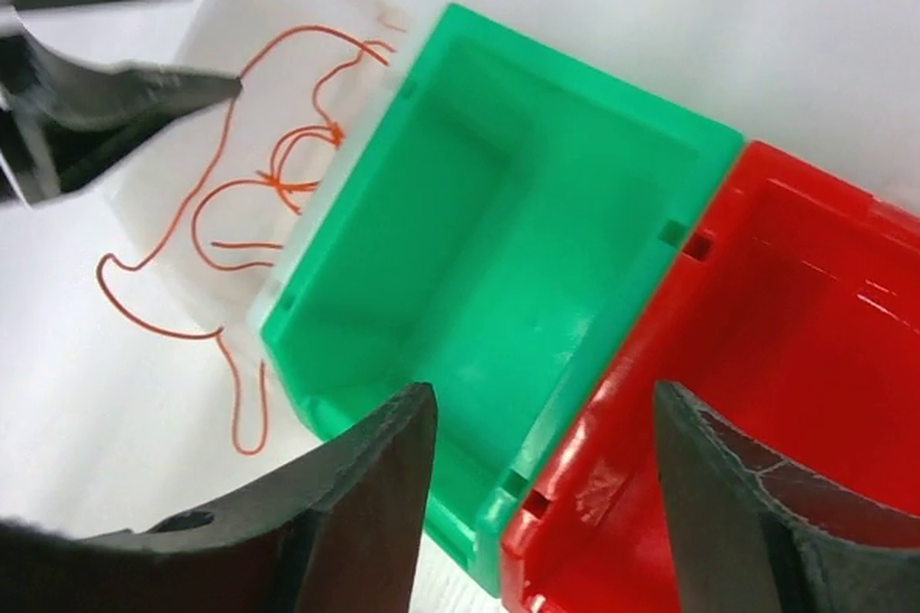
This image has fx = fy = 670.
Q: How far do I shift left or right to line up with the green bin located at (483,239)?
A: Left: 2.8 cm
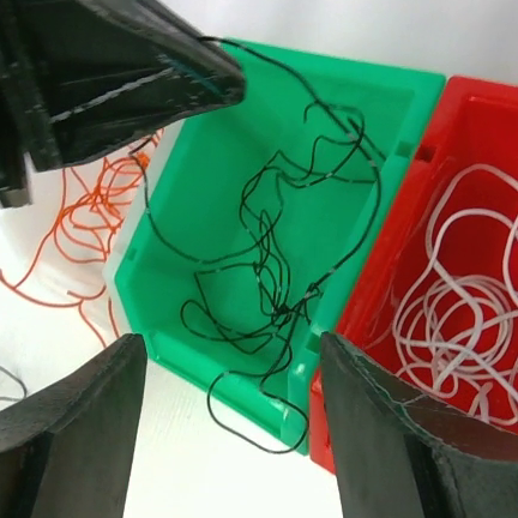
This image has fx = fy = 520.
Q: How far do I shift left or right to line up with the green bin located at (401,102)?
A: Right: 7.5 cm
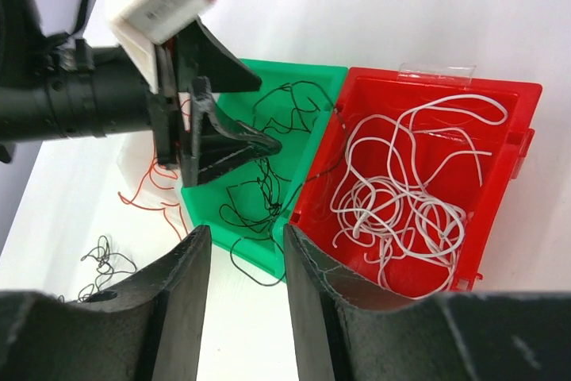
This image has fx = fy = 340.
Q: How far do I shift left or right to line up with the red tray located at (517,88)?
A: Right: 15.8 cm
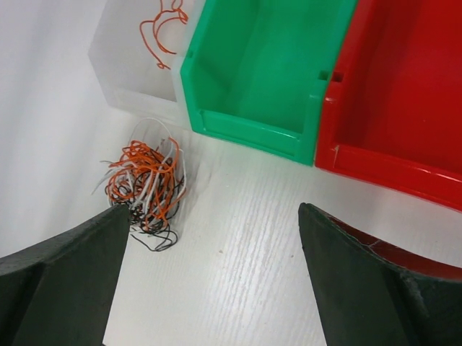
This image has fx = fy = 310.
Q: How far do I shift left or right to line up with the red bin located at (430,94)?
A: Right: 17.4 cm
